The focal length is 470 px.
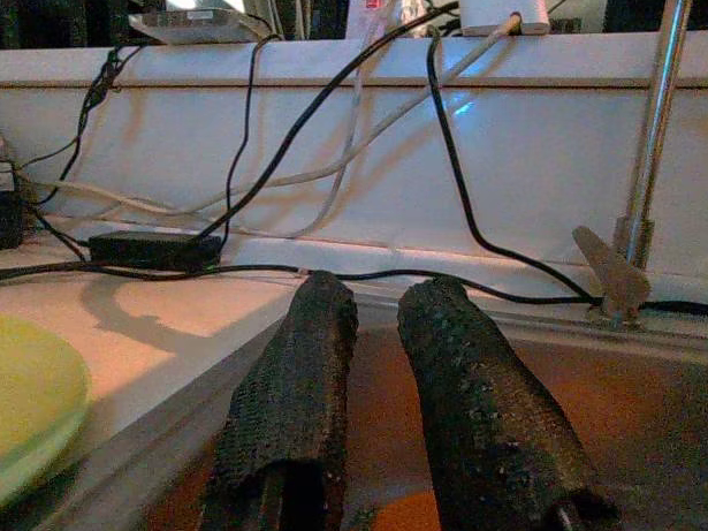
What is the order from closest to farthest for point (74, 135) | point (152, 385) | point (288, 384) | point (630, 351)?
point (288, 384)
point (152, 385)
point (630, 351)
point (74, 135)

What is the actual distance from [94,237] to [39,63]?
23.2cm

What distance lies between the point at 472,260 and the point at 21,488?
39.2cm

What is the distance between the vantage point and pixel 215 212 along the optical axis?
0.53 metres

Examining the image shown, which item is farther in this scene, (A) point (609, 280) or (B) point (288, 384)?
(A) point (609, 280)

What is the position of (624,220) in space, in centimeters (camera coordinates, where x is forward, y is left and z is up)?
(38.2, -22.3, 3.7)

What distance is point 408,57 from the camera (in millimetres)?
429

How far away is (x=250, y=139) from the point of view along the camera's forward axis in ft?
1.64

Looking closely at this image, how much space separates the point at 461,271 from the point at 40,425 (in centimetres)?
36.9

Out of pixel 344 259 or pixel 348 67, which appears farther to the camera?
pixel 344 259

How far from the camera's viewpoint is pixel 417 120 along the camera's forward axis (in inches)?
17.66

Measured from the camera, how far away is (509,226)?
45.0cm

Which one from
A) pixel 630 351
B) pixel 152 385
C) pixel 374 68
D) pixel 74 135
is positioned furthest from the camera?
pixel 74 135

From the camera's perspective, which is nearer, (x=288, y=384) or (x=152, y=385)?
(x=288, y=384)

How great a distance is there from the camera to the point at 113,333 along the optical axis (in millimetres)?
330

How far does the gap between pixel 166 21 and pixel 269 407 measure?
1.608ft

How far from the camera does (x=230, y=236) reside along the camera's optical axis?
528 millimetres

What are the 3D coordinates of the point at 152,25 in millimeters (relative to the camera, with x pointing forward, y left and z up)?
(449, 197, 235)

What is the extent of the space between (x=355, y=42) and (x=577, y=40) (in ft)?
0.64

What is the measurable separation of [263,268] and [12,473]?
1.130 ft

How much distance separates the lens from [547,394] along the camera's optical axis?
0.221 feet

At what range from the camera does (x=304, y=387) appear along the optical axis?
0.214ft

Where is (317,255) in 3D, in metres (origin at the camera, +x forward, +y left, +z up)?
(0.507, 0.040, 0.011)
